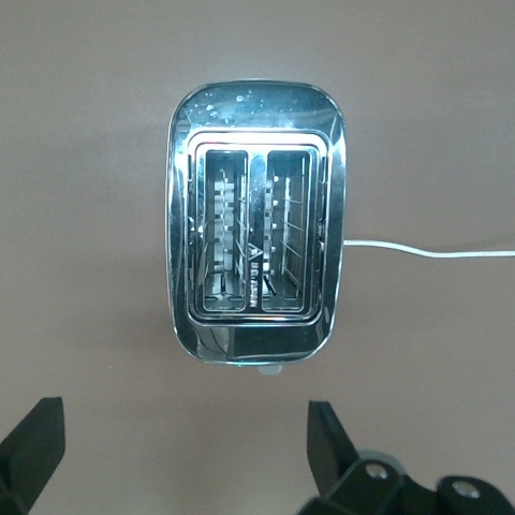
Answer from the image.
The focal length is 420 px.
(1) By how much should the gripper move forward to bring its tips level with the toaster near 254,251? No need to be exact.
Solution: ~21 centimetres.
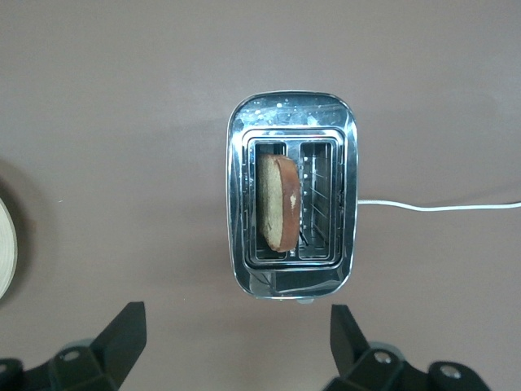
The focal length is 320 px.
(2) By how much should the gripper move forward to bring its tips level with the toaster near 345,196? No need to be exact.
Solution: ~21 centimetres.
